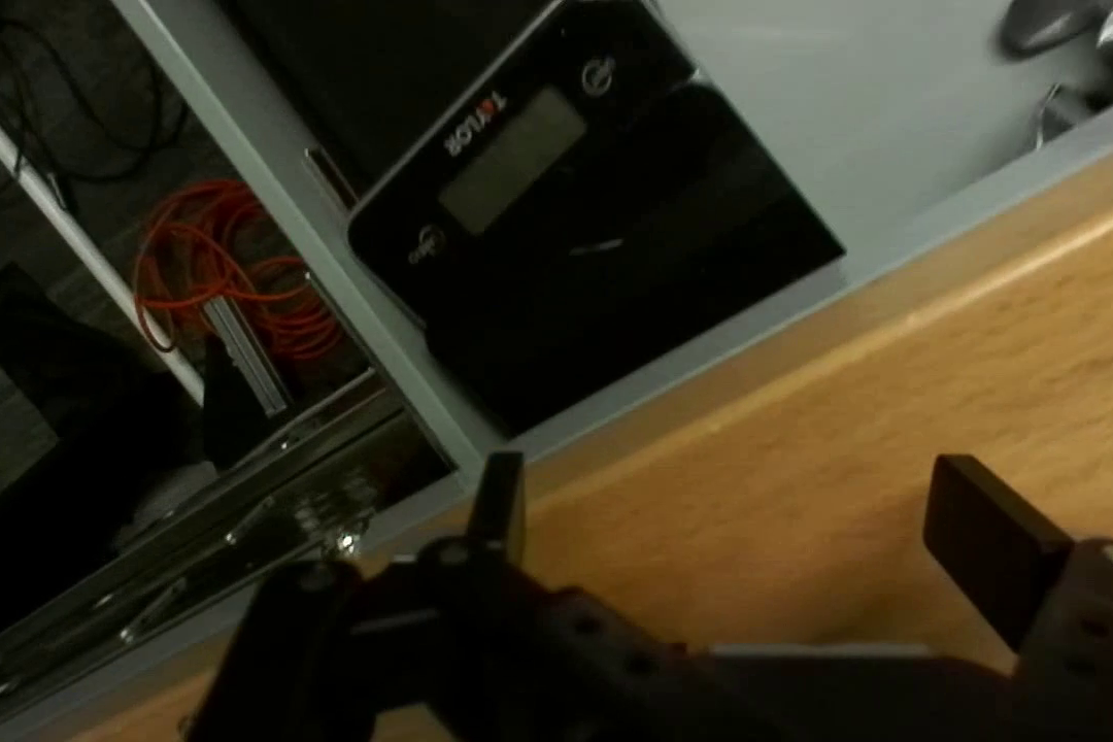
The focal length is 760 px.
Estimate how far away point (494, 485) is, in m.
0.139
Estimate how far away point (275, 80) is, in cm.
31.0
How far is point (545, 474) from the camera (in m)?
0.225
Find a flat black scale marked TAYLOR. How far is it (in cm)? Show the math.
Location: (583, 205)
Edges: (427, 344), (730, 106)
Size in pixels = sqrt((730 - 427)**2 + (344 - 106)**2) = 385 px
Physical size ~ 15.1 cm
Distance from the camera = focal length * physical size / size in pixels = 760 * 15.1 / 385 = 29.8 cm
